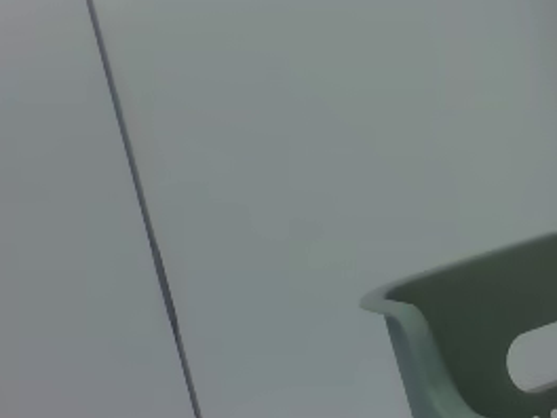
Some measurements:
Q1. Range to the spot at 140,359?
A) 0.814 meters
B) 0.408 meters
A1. A

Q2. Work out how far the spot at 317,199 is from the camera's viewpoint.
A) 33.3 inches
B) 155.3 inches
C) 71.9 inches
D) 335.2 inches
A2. A

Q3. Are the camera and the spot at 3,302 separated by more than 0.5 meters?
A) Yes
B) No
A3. A

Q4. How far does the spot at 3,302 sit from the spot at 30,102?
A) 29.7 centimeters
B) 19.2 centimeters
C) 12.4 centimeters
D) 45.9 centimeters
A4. C

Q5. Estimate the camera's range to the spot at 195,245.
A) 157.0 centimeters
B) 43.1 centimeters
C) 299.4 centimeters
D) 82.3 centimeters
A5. D

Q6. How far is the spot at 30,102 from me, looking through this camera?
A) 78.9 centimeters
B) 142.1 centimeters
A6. A

